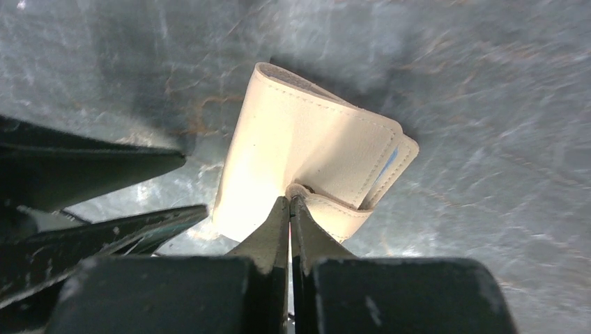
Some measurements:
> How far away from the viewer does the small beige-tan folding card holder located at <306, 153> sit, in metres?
0.139
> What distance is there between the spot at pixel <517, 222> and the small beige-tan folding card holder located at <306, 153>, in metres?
0.112
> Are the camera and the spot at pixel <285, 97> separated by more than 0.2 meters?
nope
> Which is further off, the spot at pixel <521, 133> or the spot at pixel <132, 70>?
spot at pixel <132, 70>
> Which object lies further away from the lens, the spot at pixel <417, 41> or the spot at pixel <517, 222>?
spot at pixel <517, 222>
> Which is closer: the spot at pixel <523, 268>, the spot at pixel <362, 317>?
spot at pixel <362, 317>
